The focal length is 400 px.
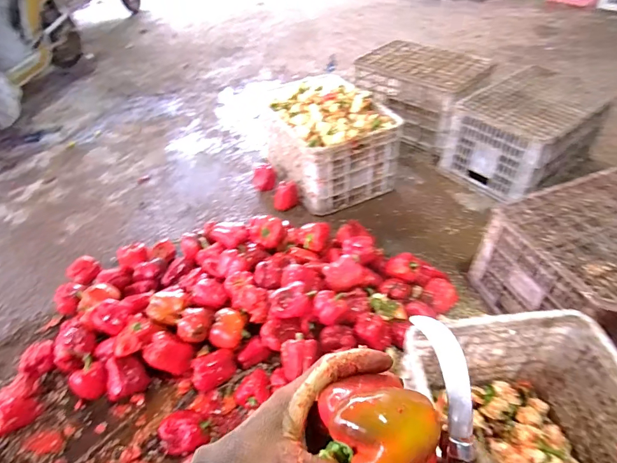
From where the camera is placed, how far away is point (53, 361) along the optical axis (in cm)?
90.4

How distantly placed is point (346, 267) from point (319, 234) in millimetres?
166

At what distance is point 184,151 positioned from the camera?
1698 mm

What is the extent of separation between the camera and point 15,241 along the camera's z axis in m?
1.335

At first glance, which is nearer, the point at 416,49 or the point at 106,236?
the point at 106,236

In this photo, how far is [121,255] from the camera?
45.43 inches

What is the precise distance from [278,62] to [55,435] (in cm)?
212.6

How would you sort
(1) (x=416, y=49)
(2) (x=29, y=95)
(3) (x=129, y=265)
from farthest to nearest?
(2) (x=29, y=95) → (1) (x=416, y=49) → (3) (x=129, y=265)

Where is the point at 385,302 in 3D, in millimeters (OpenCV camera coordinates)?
(196, 180, 1013)

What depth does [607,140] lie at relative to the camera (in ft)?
5.623

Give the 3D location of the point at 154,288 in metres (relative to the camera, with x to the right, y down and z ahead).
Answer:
(-0.429, 0.159, 1.100)

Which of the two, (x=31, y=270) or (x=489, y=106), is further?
(x=489, y=106)

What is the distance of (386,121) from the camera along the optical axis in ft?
4.337

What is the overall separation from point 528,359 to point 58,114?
2.160m

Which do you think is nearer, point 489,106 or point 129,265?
point 129,265

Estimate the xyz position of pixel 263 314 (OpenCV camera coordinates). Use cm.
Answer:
(-10.7, 20.0, 94.8)

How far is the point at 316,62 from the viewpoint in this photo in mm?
2293

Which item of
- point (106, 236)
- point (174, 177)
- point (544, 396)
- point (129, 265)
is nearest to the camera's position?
point (544, 396)

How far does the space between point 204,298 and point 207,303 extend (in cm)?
1.6

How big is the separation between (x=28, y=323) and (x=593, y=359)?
1.312 meters

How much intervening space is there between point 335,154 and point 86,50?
1.930 metres

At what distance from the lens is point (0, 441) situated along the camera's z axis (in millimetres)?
838

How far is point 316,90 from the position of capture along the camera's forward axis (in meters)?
1.496
